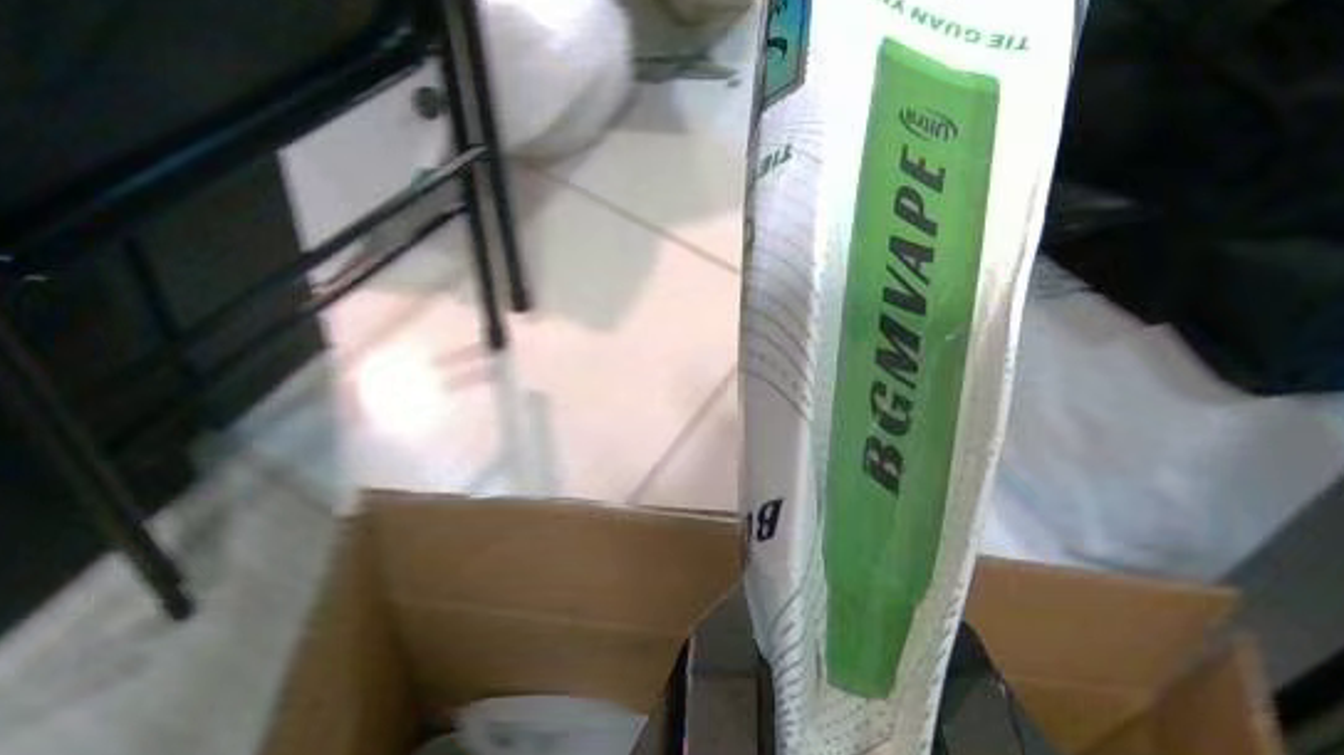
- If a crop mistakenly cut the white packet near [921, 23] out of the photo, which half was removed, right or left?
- right
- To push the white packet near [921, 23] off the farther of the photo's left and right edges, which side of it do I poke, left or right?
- right
